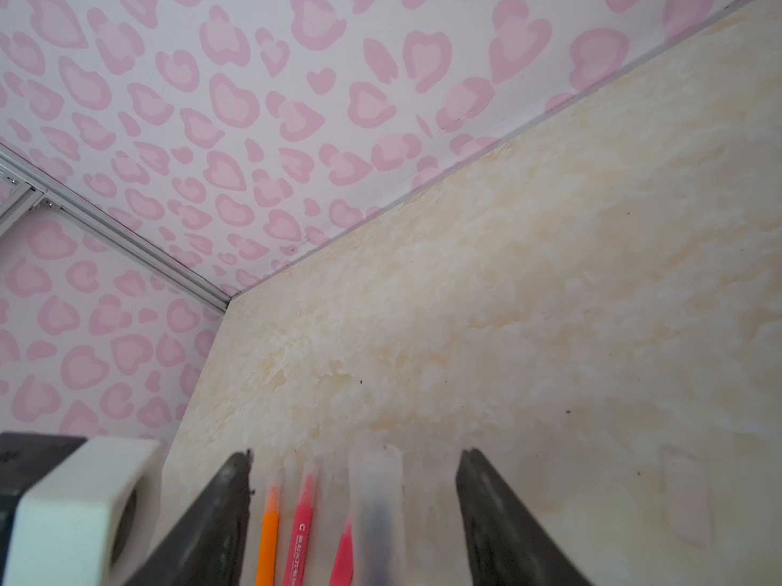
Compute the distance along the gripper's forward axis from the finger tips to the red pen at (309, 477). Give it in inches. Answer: 6.7
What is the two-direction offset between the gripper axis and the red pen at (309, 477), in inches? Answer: left: 1.5, down: 9.8
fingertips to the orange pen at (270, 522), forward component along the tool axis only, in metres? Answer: 0.150
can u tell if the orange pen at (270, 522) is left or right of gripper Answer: left
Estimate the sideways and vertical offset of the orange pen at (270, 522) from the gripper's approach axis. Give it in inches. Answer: left: 3.0, down: 11.2
